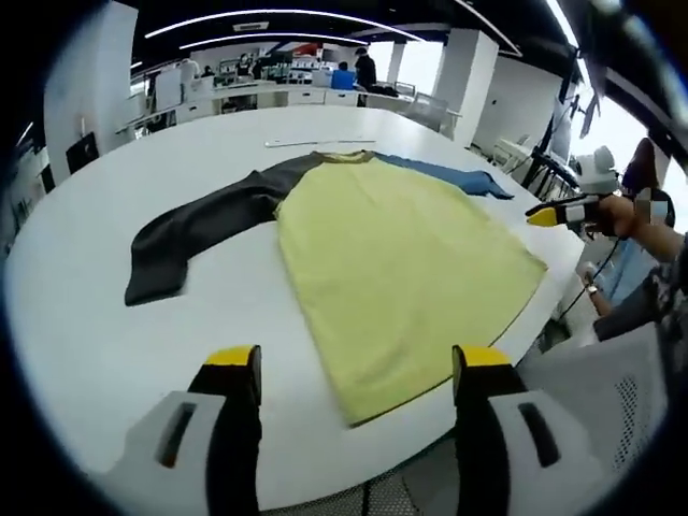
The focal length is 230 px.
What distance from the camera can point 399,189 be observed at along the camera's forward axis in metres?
0.368

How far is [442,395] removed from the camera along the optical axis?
0.482 ft

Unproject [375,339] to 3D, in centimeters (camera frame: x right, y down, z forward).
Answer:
(1.8, 7.1, 17.8)

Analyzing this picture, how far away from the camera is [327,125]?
2.129ft

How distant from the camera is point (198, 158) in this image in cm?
39.7

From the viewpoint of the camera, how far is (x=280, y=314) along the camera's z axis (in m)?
0.182

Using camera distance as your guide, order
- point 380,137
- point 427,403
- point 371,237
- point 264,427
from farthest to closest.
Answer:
point 380,137 → point 371,237 → point 427,403 → point 264,427

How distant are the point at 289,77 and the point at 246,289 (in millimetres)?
5820

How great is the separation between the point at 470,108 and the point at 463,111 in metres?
0.204

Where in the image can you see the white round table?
[97, 355]

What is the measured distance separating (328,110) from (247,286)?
3.159 feet

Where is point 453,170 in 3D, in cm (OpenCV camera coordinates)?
(24.9, -20.9, 50.7)

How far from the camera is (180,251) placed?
20.2 centimetres

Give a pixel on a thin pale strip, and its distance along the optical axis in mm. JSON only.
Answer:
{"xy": [319, 141], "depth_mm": 513}

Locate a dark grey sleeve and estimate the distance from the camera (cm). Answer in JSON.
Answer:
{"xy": [194, 231], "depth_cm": 22.3}

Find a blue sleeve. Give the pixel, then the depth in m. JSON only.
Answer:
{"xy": [452, 177], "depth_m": 0.464}

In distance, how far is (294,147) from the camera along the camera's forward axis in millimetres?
469

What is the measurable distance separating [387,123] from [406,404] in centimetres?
94.1

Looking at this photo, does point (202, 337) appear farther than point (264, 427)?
Yes

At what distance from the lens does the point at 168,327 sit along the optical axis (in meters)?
0.146

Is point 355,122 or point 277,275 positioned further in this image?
point 355,122
